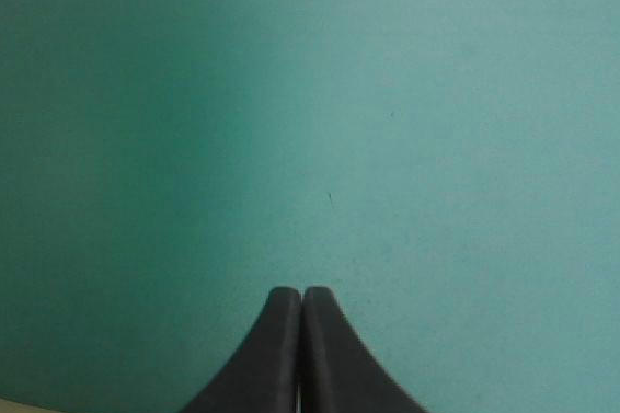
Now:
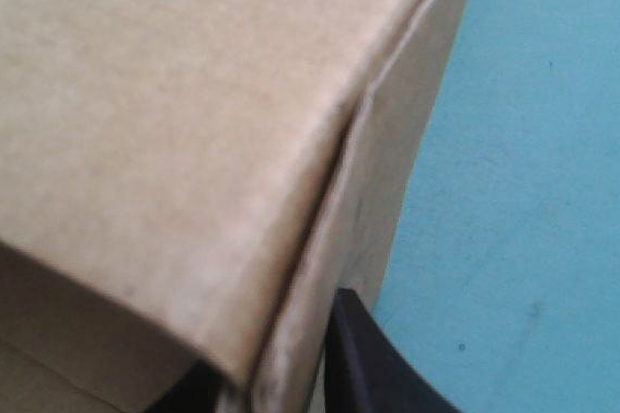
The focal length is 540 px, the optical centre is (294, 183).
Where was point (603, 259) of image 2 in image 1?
[401, 339]
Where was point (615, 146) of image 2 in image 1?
[386, 250]
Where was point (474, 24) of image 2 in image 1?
[271, 189]
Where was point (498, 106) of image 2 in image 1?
[306, 250]
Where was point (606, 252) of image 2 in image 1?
[401, 333]
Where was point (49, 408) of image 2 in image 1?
out of view
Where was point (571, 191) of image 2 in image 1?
[369, 296]
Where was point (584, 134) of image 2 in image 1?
[365, 248]
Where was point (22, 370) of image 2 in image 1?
out of view
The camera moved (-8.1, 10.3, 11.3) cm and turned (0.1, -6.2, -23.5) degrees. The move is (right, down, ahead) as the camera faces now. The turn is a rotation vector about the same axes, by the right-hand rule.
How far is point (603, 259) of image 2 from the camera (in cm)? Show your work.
In image 1: (401, 339)
Lens distortion: small
With the camera's turn undone = (401, 339) rotated by (-0.1, 6.2, 23.5) degrees = (388, 386)
Parallax in x = 388 - 603 = -215 px
Pixels from centre = 388 - 294 = 94 px
Depth = (focal length * move right - pixels from centre * move ahead) / parallax = (540 * (-8.1) - 94 * 11.3) / (-215) = (-4374 - 1062.2) / (-215) = -5436.2 / (-215) = 25.3 cm
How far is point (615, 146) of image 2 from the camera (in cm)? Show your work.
In image 1: (386, 250)
Lens distortion: small
With the camera's turn undone = (386, 250) rotated by (-0.1, 6.2, 23.5) degrees = (410, 296)
Parallax in x = 410 - 615 = -205 px
Pixels from centre = 410 - 294 = 116 px
Depth = (focal length * move right - pixels from centre * move ahead) / parallax = (540 * (-8.1) - 116 * 11.3) / (-205) = (-4374 - 1310.8) / (-205) = -5684.8 / (-205) = 27.7 cm
